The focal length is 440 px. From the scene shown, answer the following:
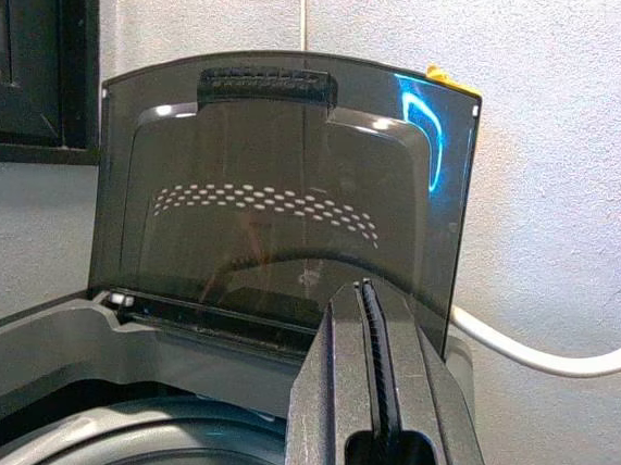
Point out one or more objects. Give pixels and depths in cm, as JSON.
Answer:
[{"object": "lid", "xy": [286, 165], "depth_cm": 44.7}]

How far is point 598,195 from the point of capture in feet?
1.700

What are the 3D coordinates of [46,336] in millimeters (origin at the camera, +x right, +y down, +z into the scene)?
(-288, 113, 478)

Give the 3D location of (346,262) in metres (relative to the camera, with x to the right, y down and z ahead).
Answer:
(0.037, 0.030, 0.448)

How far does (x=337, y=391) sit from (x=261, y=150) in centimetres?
40.0

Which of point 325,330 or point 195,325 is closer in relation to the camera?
point 325,330

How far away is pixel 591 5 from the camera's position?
0.498 m

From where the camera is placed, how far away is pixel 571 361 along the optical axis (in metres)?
0.396

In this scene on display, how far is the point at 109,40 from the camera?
0.703 meters

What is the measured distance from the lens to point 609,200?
20.27 inches

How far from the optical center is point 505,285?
0.565 meters

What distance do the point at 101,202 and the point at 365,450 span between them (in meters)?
0.541

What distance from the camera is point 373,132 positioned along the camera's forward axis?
412 millimetres

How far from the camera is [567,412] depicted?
0.557m

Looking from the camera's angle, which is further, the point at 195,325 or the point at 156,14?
the point at 156,14

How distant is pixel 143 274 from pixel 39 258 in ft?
0.787

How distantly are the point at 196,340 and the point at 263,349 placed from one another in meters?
0.081

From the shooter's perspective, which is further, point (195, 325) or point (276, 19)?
point (276, 19)
